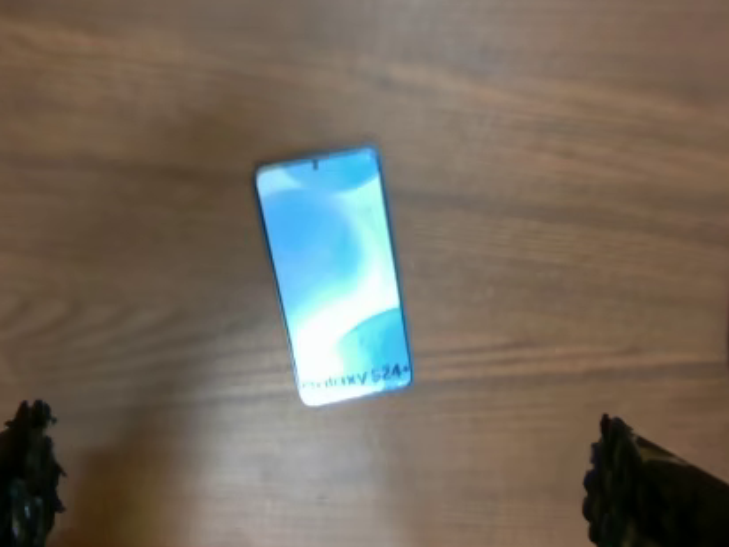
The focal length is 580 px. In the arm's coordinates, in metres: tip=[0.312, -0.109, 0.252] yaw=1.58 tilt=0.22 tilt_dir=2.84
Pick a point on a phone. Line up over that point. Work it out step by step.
Phone: pixel (322, 206)
Going straight down, the gripper lands at: (299, 206)
Gap right in the image ≈ 0.014 m
Gap up in the image ≈ 0.000 m
Image right, in the arm's axes = (cos(yaw), sin(yaw)) = (cos(1.58), sin(1.58)) = (-0.009, 1.000)
Image up, in the arm's axes = (-sin(yaw), cos(yaw)) = (-1.000, -0.009)
Move = gap right × image right + gap up × image up = 0.014 × (-0.009, 1.000) + 0.000 × (-1.000, -0.009) = (0.000, 0.014) m
New position = tip + move = (0.312, -0.109) + (0.000, 0.014) = (0.312, -0.095) m
Length of the move = √(0.000² + 0.014²) = 0.014 m
Lined up to begin with (within 0.02 m)? 0.014 < 0.02, so yes
